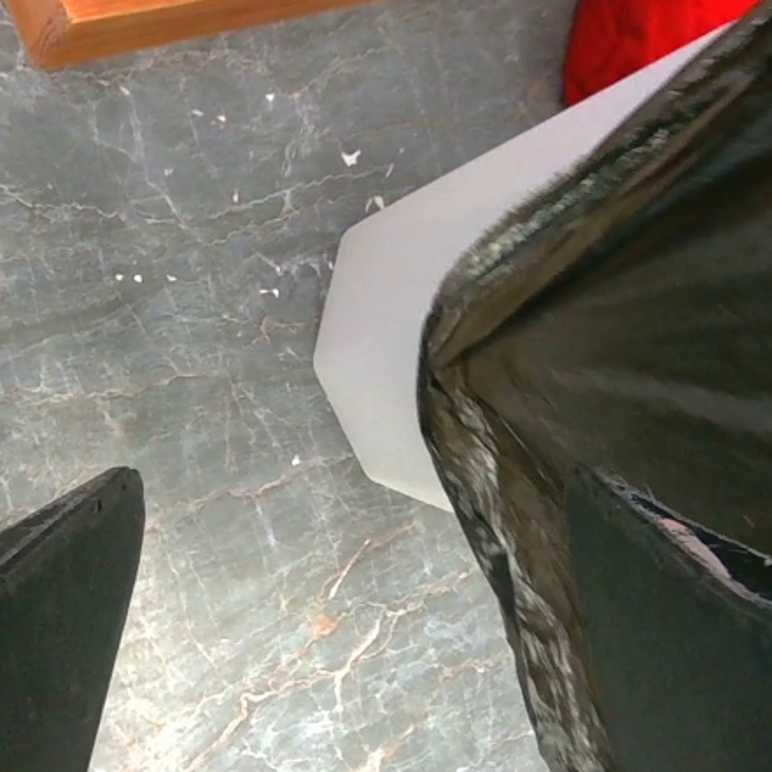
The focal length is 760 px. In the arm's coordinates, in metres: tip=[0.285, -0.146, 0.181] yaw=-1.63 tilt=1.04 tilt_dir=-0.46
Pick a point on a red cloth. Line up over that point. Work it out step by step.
Red cloth: at (650, 9)
Where the gripper would land: (108, 452)
Gap right in the image: about 0.270 m
Gap up in the image: about 0.231 m
Image right, in the arm's axes = (cos(yaw), sin(yaw)) = (cos(-1.63), sin(-1.63)) = (-0.059, -0.998)
Image up, in the arm's axes = (-sin(yaw), cos(yaw)) = (0.998, -0.059)
Move = gap right * image right + gap up * image up = 0.270 * (-0.059, -0.998) + 0.231 * (0.998, -0.059) = (0.215, -0.283) m
New position = tip + move = (0.285, -0.146) + (0.215, -0.283) = (0.500, -0.429) m
Distance to move = sqrt(0.215^2 + (-0.283)^2) = 0.355 m
Lined up before the move (within 0.02 m)? 0.355 >= 0.02, so no
